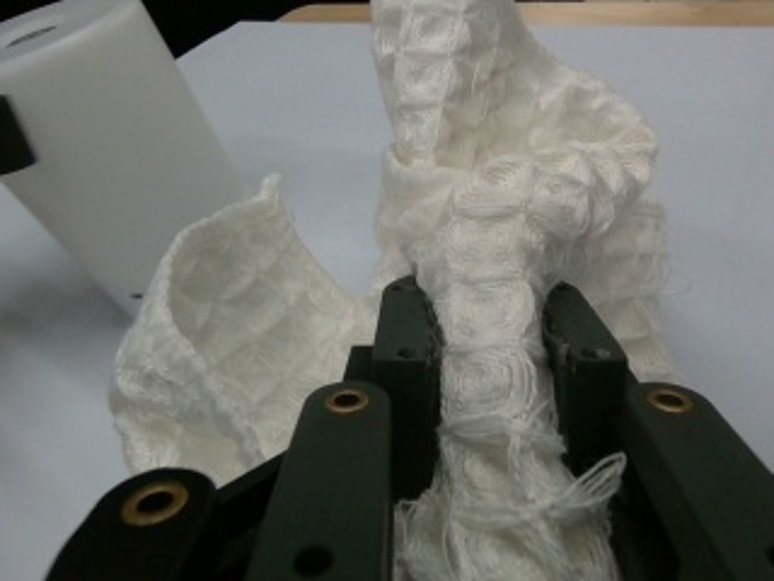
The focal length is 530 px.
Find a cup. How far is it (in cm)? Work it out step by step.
Position in the image: (90, 134)
Opposite edges: (17, 198), (171, 58)
Span in the image = √((171 - 17)² + (198 - 58)²) = 208 px
Physical span ≈ 8.4 cm
Depth = focal length × physical span / span in the image = 530 × 8.4 / 208 = 21.4 cm
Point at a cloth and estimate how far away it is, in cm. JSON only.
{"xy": [528, 156], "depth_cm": 11.3}
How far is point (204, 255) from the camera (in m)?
0.15
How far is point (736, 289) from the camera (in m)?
0.20
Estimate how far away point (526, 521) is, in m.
0.07
